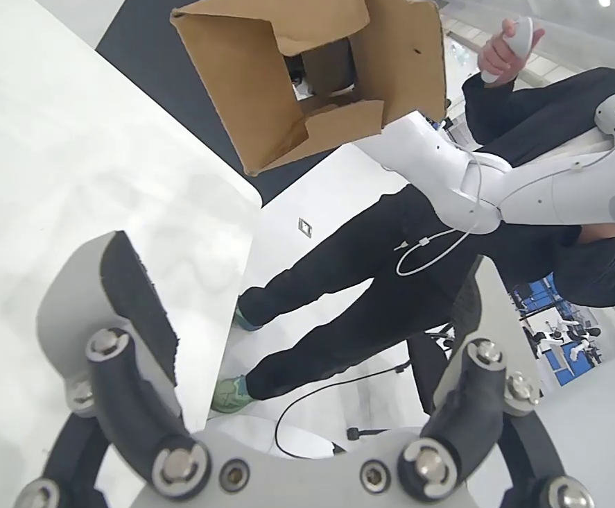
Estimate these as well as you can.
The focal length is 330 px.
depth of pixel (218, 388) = 1.12 m
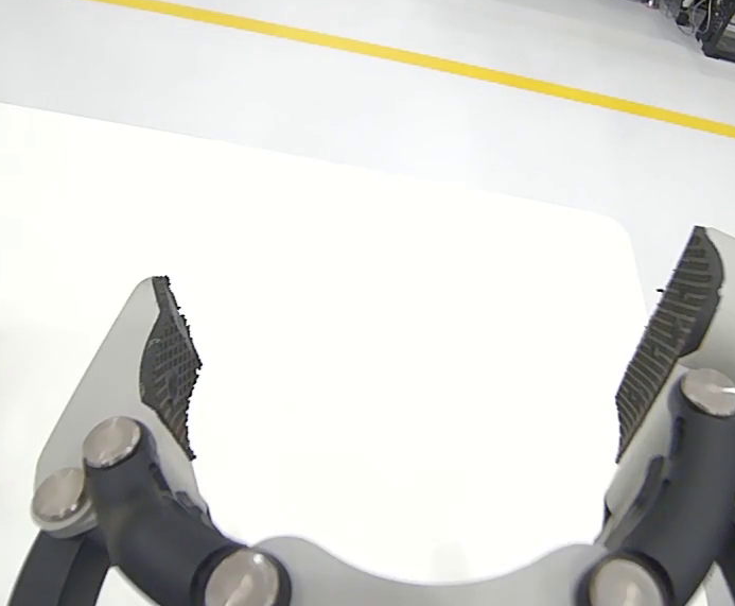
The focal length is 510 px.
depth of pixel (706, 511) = 0.07 m
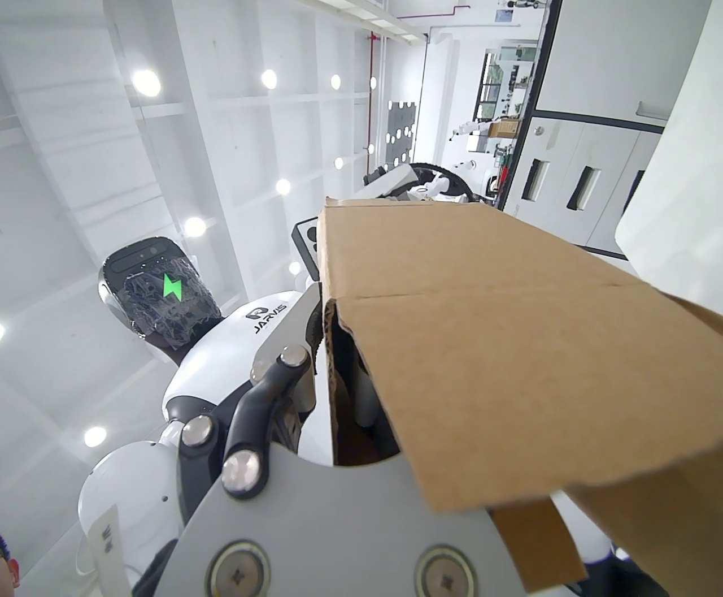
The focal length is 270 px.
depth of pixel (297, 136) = 4.88 m
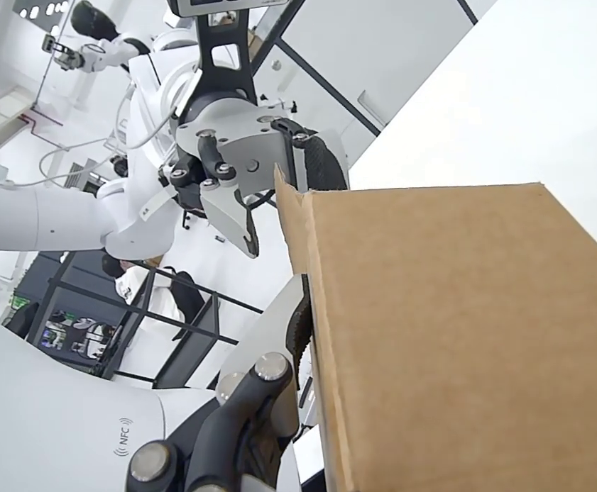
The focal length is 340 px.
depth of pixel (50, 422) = 0.30 m
